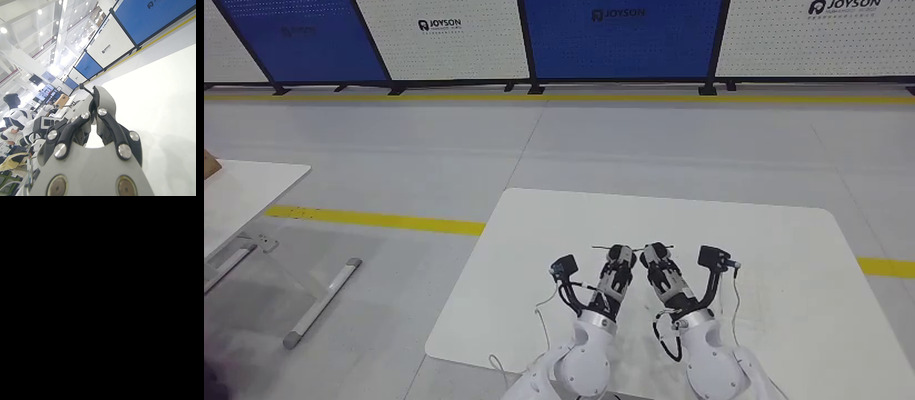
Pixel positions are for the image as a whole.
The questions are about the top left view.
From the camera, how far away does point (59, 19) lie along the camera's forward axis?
16.022 ft

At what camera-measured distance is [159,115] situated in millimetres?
234

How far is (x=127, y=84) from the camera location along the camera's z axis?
1.428ft

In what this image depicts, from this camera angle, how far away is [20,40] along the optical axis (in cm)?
422.8

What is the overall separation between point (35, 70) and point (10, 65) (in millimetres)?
1626

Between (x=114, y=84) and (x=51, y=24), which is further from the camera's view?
(x=51, y=24)

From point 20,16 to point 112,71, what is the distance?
4.94m

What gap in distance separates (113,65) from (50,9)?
16.949 ft

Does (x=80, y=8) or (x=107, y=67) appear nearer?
(x=107, y=67)

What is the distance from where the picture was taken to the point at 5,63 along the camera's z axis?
444.6cm

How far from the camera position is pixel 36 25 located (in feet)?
14.32

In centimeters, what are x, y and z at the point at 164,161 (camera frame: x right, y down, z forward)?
(13.3, 12.5, 17.5)

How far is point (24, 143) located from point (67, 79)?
4077 millimetres

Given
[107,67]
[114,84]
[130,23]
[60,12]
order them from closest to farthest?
1. [114,84]
2. [130,23]
3. [107,67]
4. [60,12]

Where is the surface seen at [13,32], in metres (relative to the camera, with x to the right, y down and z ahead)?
(-4.183, -3.245, 3.790)

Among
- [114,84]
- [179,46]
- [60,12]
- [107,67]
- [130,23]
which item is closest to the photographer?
[114,84]

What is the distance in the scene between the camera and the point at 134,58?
77.51 inches

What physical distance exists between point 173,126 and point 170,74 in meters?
0.18

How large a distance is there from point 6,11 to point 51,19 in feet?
7.02

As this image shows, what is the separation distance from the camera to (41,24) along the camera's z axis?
175.13 inches

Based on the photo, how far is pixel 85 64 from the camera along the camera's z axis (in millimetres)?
3498

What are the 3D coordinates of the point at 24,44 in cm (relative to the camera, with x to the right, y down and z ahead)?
(-434.4, -317.5, 463.6)

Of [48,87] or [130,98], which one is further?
[48,87]
